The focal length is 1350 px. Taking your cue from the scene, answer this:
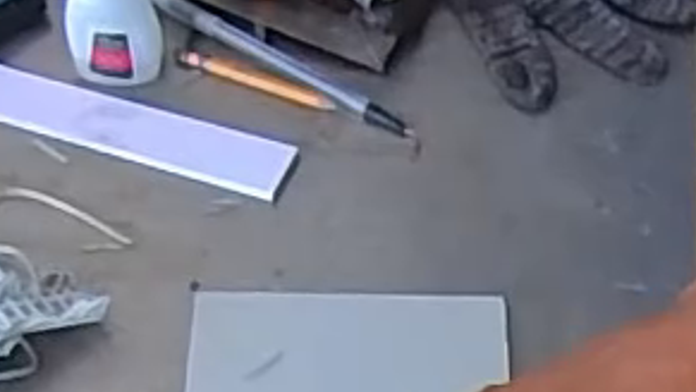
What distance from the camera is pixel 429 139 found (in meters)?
0.65

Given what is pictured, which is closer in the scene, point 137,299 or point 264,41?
point 137,299

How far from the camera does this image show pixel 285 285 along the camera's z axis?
604 millimetres

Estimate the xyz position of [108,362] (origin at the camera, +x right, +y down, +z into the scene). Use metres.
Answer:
(-0.105, 0.073, 0.589)

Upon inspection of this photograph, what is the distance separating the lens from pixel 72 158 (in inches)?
25.40

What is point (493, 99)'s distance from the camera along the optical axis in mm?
661

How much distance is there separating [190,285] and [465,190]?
5.32 inches

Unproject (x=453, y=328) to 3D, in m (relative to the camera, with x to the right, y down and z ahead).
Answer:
(0.046, 0.058, 0.590)

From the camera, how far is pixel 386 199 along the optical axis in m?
0.63

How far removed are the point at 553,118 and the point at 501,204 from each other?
0.06m

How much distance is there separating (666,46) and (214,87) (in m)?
0.23

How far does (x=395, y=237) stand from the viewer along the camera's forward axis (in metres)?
0.62

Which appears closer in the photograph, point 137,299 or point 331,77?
point 137,299

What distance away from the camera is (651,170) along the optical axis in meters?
0.64

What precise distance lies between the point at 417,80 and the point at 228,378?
0.18m

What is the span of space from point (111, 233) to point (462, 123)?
176mm

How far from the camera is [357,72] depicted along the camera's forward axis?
668mm

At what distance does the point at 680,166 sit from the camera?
64.2cm

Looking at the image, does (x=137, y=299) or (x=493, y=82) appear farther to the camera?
(x=493, y=82)

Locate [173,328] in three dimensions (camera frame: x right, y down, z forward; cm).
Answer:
(-7.7, 5.8, 59.4)

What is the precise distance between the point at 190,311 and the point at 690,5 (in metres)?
0.30
